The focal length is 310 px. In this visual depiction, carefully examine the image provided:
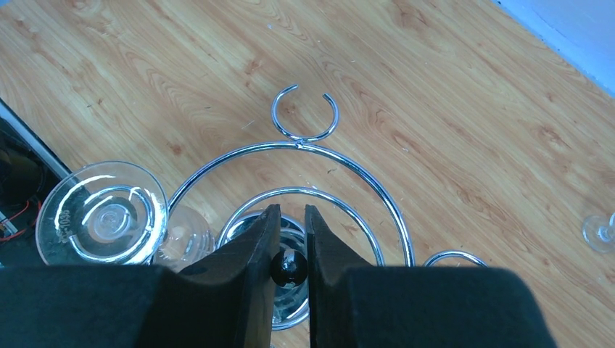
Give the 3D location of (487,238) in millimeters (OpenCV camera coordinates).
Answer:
(265, 95, 448)

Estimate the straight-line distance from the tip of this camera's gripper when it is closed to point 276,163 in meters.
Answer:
0.296

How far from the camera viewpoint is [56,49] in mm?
449

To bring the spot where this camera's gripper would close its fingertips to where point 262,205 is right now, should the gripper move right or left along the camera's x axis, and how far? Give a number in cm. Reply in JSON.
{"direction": "left", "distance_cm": 5.2}

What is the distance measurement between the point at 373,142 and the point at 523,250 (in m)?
0.267

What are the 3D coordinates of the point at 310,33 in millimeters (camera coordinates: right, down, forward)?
(9, -226, 506)

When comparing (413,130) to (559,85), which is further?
(559,85)

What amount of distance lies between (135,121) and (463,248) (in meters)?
0.495

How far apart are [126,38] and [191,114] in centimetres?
16.1

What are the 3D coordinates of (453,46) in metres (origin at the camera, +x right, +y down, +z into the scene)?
(0.257, -0.218, 0.533)

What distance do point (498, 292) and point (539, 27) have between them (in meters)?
0.712

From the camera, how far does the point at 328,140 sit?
46.0cm

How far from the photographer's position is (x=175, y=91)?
1.486 ft

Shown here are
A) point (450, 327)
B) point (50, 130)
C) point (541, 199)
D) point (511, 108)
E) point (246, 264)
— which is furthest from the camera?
point (511, 108)

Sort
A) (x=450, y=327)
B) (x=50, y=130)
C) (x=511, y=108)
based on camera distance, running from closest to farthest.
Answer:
(x=450, y=327) < (x=50, y=130) < (x=511, y=108)

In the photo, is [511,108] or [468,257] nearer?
[468,257]

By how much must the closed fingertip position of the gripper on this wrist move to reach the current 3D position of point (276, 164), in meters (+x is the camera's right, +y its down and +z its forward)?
(-0.033, -0.030, 0.292)

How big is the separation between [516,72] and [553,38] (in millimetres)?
101

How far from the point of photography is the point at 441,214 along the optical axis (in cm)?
45.0

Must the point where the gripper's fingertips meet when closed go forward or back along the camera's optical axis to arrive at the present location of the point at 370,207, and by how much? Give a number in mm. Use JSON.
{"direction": "forward", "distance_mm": 291}

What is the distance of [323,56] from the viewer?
498 millimetres

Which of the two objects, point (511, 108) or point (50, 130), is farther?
point (511, 108)

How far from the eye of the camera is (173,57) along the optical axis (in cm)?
46.7

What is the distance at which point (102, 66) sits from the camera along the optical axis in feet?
1.478

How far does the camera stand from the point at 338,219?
430 mm

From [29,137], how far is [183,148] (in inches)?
7.80

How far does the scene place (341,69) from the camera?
495 mm
